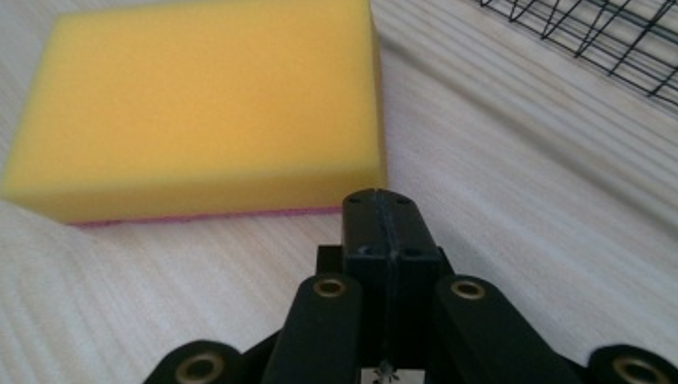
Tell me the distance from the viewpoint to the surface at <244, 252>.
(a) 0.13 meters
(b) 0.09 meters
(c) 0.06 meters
a
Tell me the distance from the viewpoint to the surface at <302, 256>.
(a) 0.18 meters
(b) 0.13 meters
b
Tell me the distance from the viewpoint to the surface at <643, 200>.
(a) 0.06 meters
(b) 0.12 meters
b
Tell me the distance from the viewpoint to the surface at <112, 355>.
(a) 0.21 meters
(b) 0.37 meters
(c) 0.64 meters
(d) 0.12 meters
d
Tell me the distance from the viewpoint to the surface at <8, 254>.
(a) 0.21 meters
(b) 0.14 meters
b
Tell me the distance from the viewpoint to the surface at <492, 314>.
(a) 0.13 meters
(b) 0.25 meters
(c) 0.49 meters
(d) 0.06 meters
d
